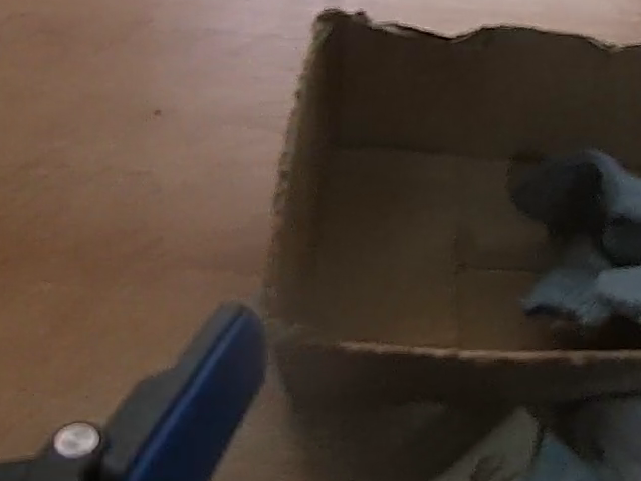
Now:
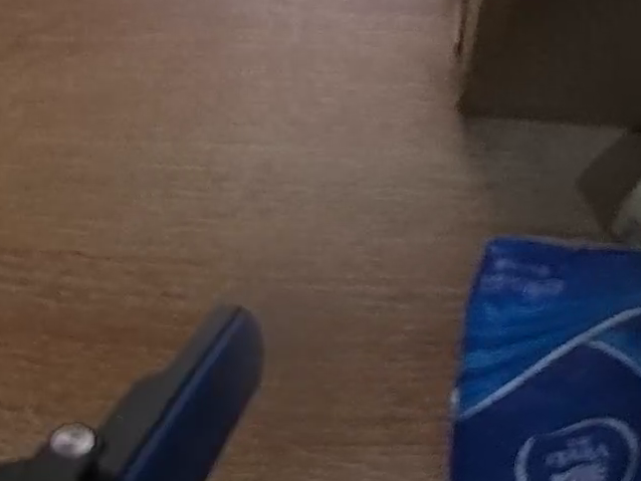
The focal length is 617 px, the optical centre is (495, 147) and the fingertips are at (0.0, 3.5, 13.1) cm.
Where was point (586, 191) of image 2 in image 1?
[396, 469]
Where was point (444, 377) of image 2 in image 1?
out of view
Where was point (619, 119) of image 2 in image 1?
[437, 398]
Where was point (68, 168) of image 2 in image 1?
out of view
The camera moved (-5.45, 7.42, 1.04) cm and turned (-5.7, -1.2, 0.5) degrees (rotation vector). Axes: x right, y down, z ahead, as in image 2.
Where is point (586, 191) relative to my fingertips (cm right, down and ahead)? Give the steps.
Same point in image 1: (396, 469)
Lens distortion: too large to triangulate
Depth by eye ≈ 18.0 cm
Right of the camera = (x − centre x) × depth / focal length = (586 − 495) × 18.0 / 617 = 2.7 cm
Down from the camera = (y − centre y) × depth / focal length = (191 − 147) × 18.0 / 617 = 1.3 cm
Offset = (right, down, depth) − fingertips = (2.7, 1.3, 18.0) − (0.0, 3.5, 13.1) = (2.7, -2.2, 4.9) cm
Would the fingertips close on that exact spot? no
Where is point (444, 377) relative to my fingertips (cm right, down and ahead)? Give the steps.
Same point in image 1: out of view, so can't triangulate
Depth by eye ≈ 13.9 cm
Right of the camera ≈ -1.2 cm
Down from the camera ≈ 5.5 cm
Offset = (right, down, depth) − fingertips = (-1.2, 5.5, 13.9) − (0.0, 3.5, 13.1) = (-1.2, 2.0, 0.8) cm
Would the fingertips close on that exact spot? no
